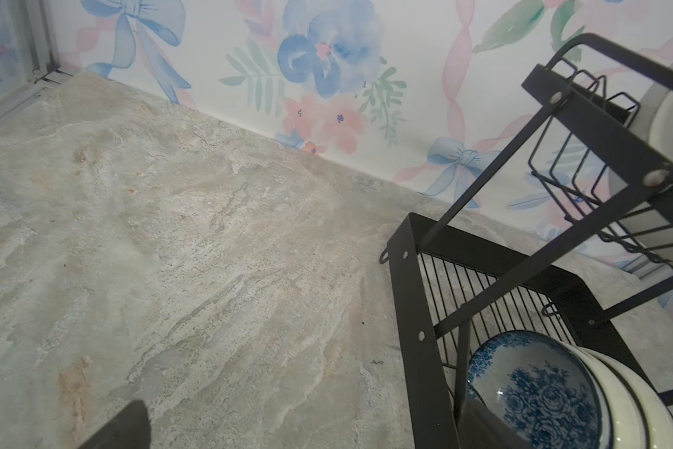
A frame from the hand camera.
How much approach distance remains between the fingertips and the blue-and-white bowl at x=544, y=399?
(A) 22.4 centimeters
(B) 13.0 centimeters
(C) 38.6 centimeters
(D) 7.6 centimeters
B
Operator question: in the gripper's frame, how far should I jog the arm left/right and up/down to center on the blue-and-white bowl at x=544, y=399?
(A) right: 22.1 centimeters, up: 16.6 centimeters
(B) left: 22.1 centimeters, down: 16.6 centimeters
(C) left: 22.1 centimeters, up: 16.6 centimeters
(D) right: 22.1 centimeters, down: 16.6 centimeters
D
